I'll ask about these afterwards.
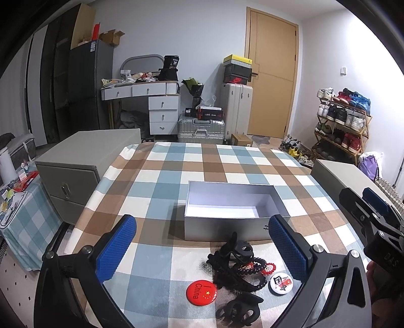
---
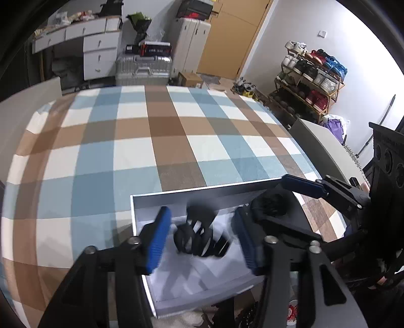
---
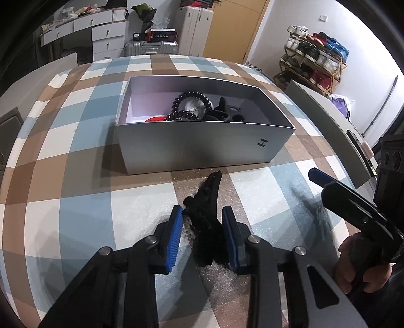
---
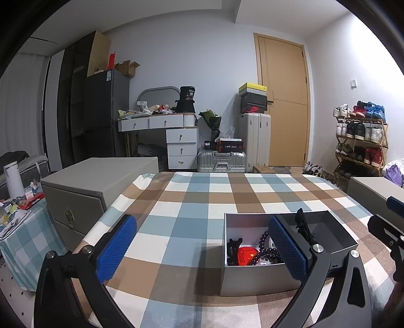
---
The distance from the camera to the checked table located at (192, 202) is 14.5 inches.
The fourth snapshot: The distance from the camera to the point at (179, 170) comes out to 70.4 inches.
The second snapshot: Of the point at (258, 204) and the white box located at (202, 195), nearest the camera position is the white box located at (202, 195).
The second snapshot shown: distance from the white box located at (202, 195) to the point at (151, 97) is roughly 11.8 inches
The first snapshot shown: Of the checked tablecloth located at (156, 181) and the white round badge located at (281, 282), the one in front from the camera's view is the white round badge.
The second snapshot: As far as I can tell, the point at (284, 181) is 6.4 inches from the camera.
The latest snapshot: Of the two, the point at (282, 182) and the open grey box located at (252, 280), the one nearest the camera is the open grey box located at (252, 280).
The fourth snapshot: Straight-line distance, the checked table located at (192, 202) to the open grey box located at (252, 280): 10.2 inches.
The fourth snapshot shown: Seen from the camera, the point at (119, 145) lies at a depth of 69.4 inches.
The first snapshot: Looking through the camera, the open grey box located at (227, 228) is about 9.3 inches away.
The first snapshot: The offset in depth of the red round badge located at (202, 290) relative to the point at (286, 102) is -72.6 inches.
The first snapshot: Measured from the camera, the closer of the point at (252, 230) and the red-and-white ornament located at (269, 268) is the red-and-white ornament located at (269, 268).
